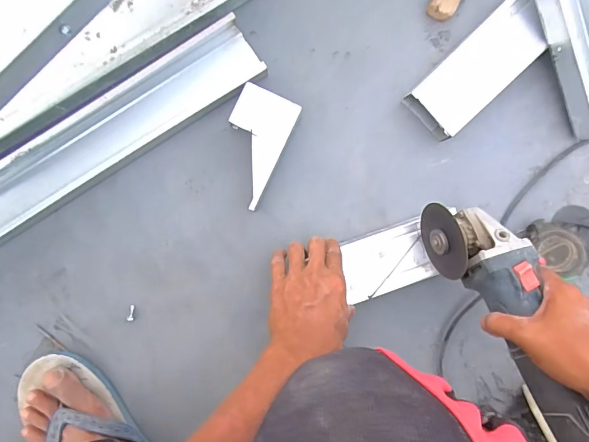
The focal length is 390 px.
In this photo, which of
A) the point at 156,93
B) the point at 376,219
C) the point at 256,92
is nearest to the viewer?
the point at 256,92

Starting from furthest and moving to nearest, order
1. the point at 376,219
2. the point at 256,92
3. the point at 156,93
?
the point at 156,93
the point at 376,219
the point at 256,92

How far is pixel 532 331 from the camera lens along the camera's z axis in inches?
14.09

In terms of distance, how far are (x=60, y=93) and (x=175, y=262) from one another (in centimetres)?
24.5

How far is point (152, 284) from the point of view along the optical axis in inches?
20.12

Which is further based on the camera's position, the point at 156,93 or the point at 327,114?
the point at 156,93

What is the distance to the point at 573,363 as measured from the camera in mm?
327

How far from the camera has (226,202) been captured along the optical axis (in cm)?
50.7

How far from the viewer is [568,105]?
506 mm

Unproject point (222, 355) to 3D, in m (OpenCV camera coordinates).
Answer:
(-0.094, 0.175, 0.502)

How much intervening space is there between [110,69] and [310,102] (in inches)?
9.83

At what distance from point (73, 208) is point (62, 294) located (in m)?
0.113

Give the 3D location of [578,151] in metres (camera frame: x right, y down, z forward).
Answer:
(0.389, -0.096, 0.529)

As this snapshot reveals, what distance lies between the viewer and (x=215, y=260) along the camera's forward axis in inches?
20.01

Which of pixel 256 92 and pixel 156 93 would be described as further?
pixel 156 93

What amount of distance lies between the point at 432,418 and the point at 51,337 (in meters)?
0.521

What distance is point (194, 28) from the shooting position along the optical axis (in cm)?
47.4

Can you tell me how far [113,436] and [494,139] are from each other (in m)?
0.606

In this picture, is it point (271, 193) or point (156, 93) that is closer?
point (271, 193)

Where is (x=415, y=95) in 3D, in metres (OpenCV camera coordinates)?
(0.152, -0.158, 0.485)

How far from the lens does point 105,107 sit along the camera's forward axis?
19.25 inches

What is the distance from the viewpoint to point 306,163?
1.669 ft

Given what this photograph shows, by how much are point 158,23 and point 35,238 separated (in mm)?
309
